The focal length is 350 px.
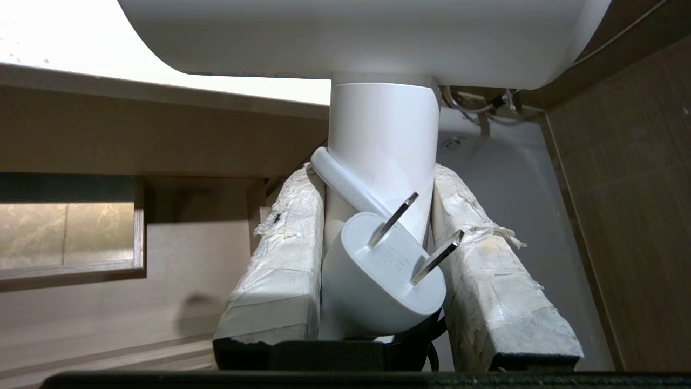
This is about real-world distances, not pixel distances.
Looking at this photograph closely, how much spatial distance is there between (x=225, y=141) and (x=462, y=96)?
87.7 centimetres

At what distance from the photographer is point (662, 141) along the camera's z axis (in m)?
1.005

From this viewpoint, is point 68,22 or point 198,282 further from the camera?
point 198,282

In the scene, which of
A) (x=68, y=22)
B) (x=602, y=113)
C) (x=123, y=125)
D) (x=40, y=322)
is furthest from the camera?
(x=602, y=113)

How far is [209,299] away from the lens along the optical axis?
880 mm

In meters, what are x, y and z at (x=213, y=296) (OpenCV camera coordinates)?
(-0.339, 0.261, 0.887)

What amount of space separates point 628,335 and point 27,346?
1.589m

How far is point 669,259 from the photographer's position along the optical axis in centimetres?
100.5

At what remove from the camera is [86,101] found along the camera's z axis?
38.5 cm

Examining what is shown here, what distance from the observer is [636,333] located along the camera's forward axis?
106.4 centimetres

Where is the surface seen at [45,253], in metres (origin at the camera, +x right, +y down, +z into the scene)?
(-0.661, 0.130, 0.756)

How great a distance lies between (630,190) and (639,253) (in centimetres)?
20.1

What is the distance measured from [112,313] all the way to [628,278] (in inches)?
58.57

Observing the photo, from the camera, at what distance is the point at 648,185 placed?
104.6cm

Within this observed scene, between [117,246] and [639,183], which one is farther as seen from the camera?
[639,183]

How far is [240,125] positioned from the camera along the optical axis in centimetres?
51.7

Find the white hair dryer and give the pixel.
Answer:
(380, 130)

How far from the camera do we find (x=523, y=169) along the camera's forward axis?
4.002ft
